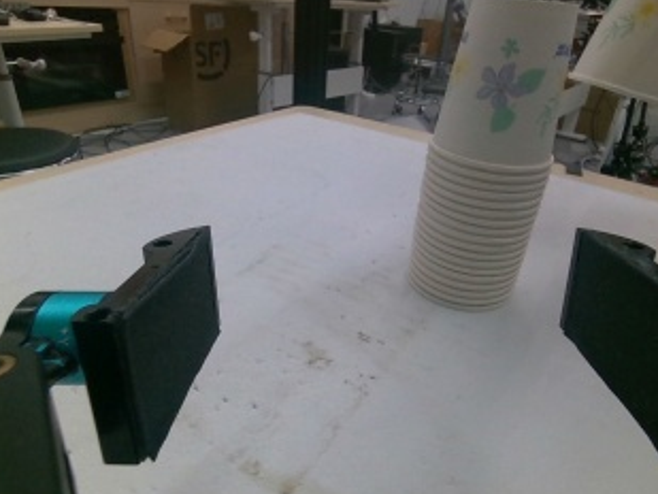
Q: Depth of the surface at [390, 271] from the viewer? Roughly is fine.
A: Somewhere near 13 in.
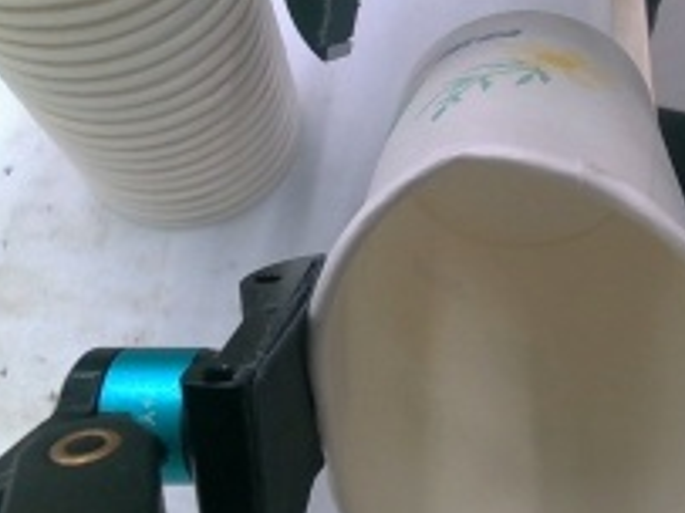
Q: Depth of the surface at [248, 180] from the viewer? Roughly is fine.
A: Somewhere near 9 in.
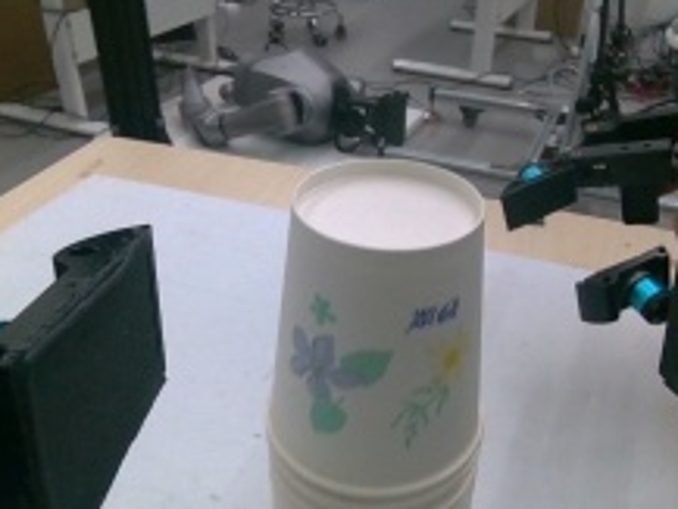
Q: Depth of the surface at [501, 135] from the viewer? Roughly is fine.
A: Somewhere near 87 in.
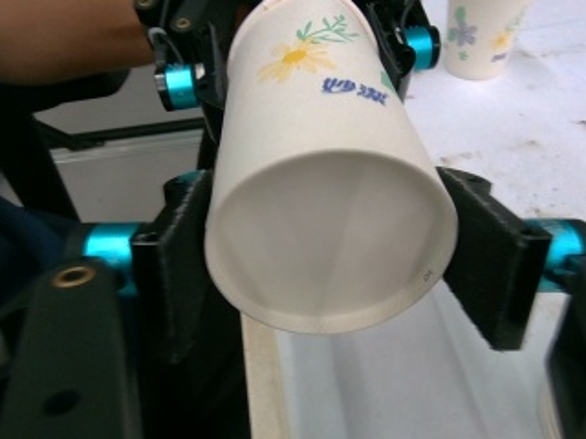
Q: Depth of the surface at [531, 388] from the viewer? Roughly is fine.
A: Somewhere near 7 in.
